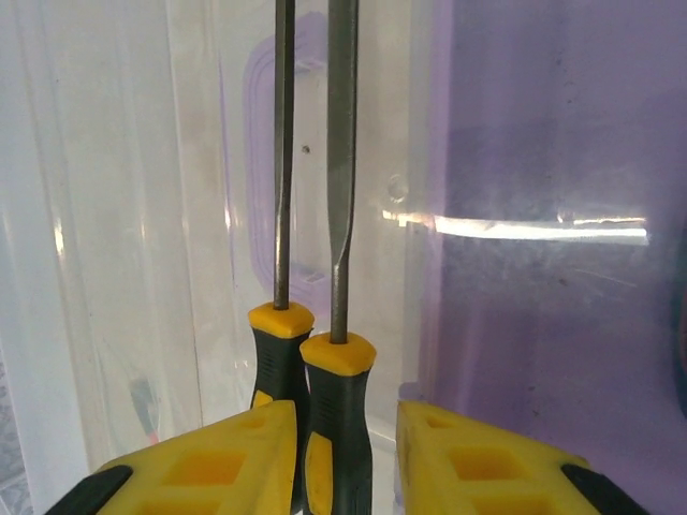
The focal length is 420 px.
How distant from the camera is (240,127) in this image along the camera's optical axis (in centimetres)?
22.4

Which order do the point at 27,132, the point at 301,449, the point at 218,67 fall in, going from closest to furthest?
the point at 301,449 < the point at 218,67 < the point at 27,132

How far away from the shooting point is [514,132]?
0.14m

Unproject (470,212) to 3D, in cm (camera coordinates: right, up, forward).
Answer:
(4.6, 1.8, 15.4)

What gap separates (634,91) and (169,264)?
0.909 feet

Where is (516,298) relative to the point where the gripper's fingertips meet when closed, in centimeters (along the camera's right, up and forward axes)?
(6.0, 2.2, 5.5)

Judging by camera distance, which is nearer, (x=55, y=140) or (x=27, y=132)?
(x=55, y=140)

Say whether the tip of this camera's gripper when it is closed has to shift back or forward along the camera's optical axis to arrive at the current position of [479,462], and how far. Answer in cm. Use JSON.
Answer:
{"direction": "back", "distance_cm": 2.2}

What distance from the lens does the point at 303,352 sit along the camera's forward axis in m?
0.10

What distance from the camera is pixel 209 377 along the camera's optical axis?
0.29 m

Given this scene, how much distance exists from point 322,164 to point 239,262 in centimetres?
8.5

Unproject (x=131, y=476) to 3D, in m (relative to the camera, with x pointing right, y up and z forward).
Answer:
(-0.031, -0.031, 0.061)

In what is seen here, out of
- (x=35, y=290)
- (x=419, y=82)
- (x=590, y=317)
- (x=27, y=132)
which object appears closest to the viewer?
(x=590, y=317)

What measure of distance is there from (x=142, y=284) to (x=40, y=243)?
0.757ft

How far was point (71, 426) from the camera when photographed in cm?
51.3

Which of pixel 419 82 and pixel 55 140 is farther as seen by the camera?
pixel 55 140

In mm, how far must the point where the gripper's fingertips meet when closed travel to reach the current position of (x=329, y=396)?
7

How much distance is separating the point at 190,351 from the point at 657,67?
29.3 cm

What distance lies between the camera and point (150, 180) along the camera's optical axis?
0.29 meters

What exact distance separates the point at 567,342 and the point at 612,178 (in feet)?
0.18

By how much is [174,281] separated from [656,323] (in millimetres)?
273

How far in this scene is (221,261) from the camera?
257mm

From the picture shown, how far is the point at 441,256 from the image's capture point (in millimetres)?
165

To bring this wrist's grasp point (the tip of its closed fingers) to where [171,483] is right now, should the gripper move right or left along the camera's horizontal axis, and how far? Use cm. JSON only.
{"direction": "left", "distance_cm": 2.6}

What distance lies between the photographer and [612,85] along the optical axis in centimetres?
11.9

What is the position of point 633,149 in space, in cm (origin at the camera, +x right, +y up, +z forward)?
(8.3, 3.2, 11.9)

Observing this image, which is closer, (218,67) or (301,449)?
(301,449)
